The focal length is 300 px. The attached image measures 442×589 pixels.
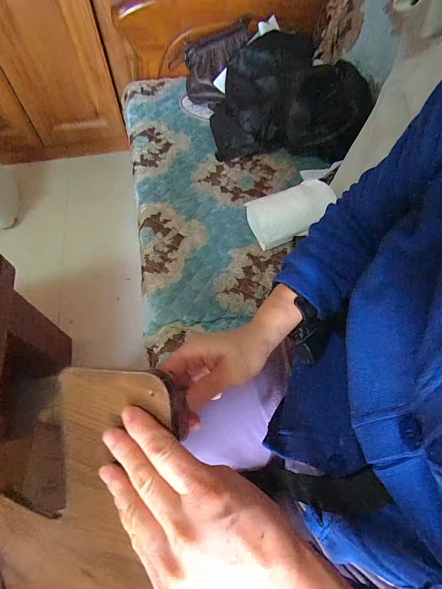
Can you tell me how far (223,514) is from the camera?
17.7cm

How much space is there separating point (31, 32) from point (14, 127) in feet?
1.342

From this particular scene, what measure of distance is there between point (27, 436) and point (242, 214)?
2.404ft

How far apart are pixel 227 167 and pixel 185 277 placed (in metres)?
0.374

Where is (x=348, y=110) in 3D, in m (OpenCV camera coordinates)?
(0.313, -0.454, 0.737)

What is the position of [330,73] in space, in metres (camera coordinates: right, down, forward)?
(0.255, -0.513, 0.697)

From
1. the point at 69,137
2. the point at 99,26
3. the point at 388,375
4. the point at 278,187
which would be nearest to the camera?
the point at 388,375

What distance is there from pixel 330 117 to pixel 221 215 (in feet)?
1.212

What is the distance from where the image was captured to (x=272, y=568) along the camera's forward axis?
186 millimetres

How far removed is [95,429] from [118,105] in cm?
146.3

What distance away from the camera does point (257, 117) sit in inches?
32.29

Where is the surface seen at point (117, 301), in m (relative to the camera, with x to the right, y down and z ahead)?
(-0.370, 0.024, 1.070)

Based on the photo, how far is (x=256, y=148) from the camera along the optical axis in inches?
33.34

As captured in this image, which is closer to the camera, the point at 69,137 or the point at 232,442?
the point at 232,442

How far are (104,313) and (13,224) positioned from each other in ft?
1.760

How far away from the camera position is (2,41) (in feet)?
3.283

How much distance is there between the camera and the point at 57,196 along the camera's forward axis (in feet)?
4.547

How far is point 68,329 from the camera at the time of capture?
38.33 inches

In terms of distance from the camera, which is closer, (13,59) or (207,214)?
(207,214)

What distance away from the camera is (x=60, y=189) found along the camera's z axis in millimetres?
1394

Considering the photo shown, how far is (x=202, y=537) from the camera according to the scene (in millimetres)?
170

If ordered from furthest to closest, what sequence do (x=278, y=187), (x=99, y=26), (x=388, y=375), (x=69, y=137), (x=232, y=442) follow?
1. (x=69, y=137)
2. (x=99, y=26)
3. (x=278, y=187)
4. (x=232, y=442)
5. (x=388, y=375)

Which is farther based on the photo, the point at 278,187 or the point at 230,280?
the point at 278,187
